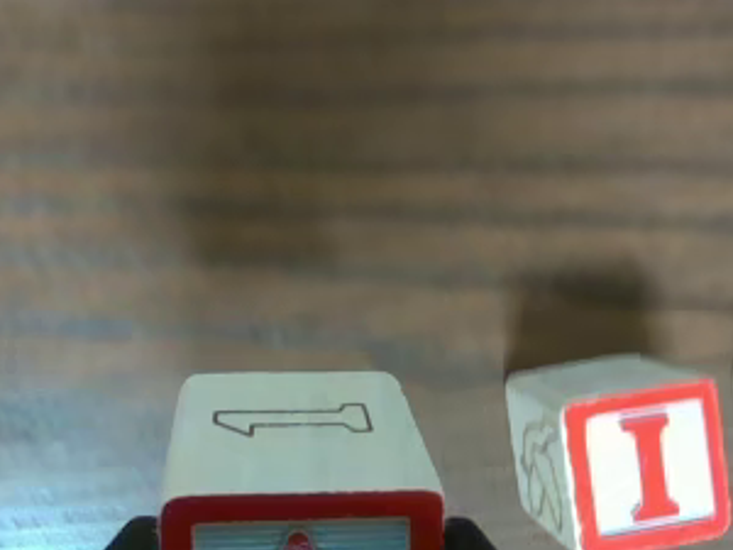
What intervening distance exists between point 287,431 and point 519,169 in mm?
105

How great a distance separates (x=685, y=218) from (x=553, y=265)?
32mm

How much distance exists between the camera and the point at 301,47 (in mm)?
165

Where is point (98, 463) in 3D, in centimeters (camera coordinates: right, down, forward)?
(-5.6, 3.9, 16.0)

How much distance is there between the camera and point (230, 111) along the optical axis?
0.163 meters

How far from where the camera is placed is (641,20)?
0.582ft

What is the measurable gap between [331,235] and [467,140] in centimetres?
3.6

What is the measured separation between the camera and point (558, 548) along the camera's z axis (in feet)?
0.585

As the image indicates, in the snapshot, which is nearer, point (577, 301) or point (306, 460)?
point (306, 460)

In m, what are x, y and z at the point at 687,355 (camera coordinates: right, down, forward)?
(0.071, 0.018, 0.182)

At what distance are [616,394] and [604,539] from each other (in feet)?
0.085

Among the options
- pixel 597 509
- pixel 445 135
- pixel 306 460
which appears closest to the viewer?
pixel 306 460

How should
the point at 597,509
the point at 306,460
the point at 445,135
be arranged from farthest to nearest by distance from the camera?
the point at 445,135 > the point at 597,509 > the point at 306,460

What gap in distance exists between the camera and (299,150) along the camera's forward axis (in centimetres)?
16.5

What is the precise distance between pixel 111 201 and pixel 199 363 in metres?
0.038

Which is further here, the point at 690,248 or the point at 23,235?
the point at 690,248

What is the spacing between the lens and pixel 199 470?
0.077 meters

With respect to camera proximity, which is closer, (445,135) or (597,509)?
(597,509)

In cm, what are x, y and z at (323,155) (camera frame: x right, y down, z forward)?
(-0.9, -2.5, 16.6)

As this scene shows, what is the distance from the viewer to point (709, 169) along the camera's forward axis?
0.181 m

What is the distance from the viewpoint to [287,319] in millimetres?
166

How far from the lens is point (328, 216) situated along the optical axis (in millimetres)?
167
